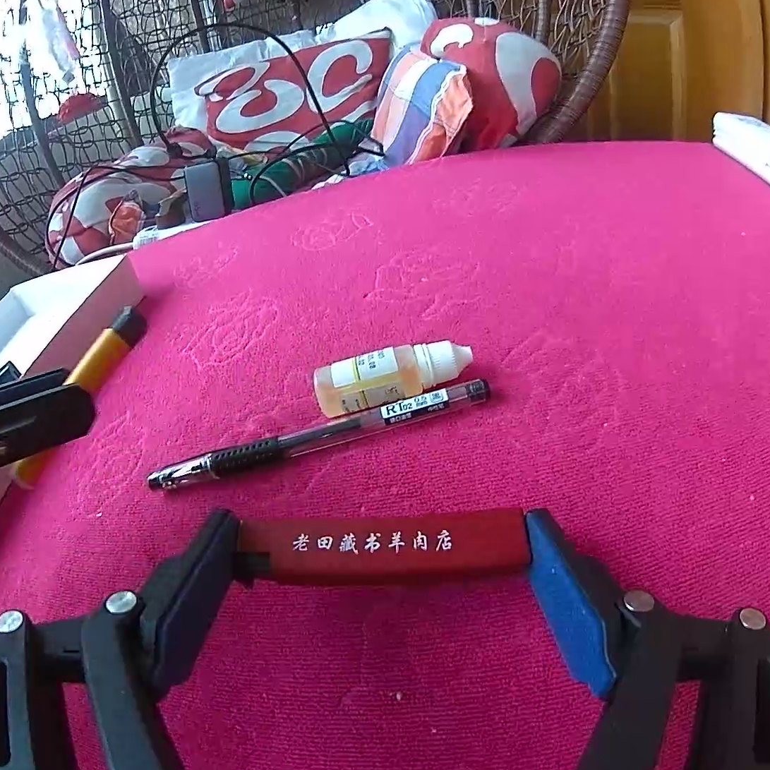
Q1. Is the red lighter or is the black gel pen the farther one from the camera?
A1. black gel pen

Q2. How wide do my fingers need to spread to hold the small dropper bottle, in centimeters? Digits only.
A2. 2.0

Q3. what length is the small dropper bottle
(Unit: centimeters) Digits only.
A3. 6.2

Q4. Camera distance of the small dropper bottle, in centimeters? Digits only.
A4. 16.0

